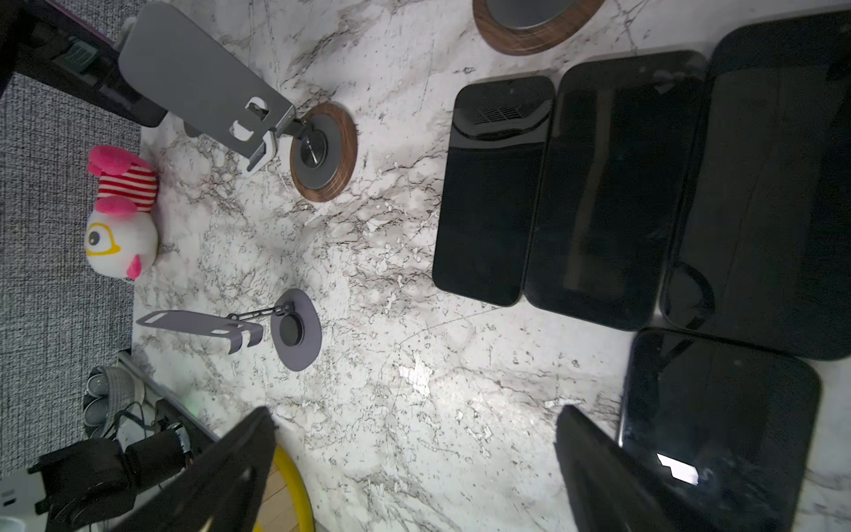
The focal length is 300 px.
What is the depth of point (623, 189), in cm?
17.4
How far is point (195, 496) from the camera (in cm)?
6.2
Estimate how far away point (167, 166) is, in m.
0.502
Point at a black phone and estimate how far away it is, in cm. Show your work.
Location: (501, 115)
Edges: (445, 177), (536, 193)
Apparent span = √((536 − 445)² + (193 − 177)²) = 92 px
Actual span ≈ 6.8 cm
Distance from the camera = focal length × actual span / apparent span = 300 × 6.8 / 92 = 22.2 cm
